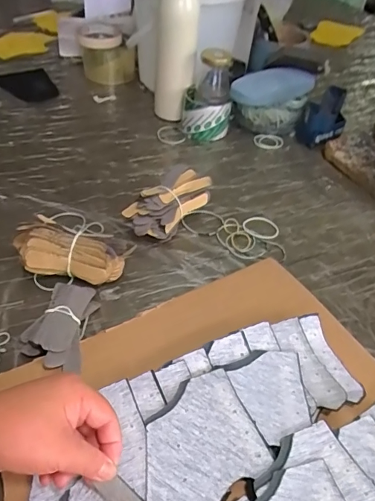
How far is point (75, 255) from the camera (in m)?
0.458
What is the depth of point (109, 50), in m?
0.825
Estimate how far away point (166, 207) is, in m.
0.535
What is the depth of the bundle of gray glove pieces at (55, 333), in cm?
43.9
